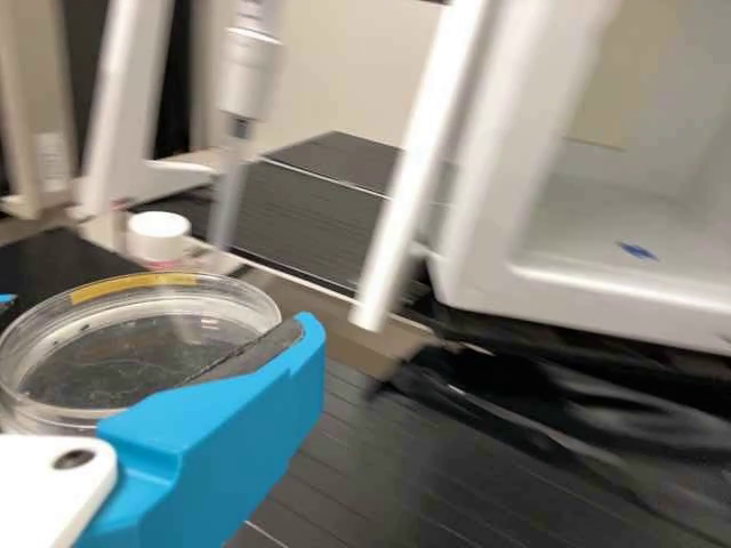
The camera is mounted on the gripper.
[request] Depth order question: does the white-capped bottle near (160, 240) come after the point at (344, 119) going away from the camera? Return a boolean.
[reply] false
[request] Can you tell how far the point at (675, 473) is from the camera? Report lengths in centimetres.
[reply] About 33.4 centimeters.
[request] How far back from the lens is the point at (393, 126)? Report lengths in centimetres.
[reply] Looks like 104.3 centimeters.
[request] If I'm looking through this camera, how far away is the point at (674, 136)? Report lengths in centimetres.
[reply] It's roughly 53.3 centimeters from the lens.
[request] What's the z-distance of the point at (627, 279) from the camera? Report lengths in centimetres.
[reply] About 35.9 centimeters from the camera.
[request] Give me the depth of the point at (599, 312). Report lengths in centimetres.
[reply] Roughly 35.5 centimeters from the viewpoint.
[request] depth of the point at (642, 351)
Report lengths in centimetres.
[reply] 37.4 centimeters from the camera.
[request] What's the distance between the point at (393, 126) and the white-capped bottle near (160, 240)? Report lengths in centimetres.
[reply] Roughly 73.4 centimeters.
